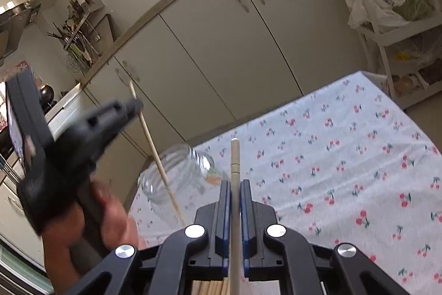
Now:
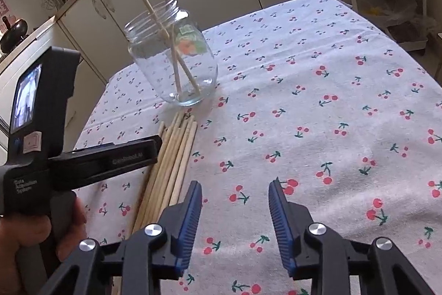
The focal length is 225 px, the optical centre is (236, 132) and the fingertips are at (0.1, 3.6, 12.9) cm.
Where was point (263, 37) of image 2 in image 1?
[297, 152]
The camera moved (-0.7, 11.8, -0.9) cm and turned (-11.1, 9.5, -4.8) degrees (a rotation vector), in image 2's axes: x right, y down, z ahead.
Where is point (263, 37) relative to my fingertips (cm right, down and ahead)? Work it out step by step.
In image 1: (297, 152)
Lens distortion: too large to triangulate
Estimated depth ~ 31.5 cm
Right of the camera ~ 4.1 cm
Down from the camera ~ -14.4 cm
From the fingertips = (right, down, depth) - fingertips = (4.1, -14.4, 31.5) - (0.1, 3.6, 12.9) = (4.0, -18.0, 18.6) cm
Between the fingers? no
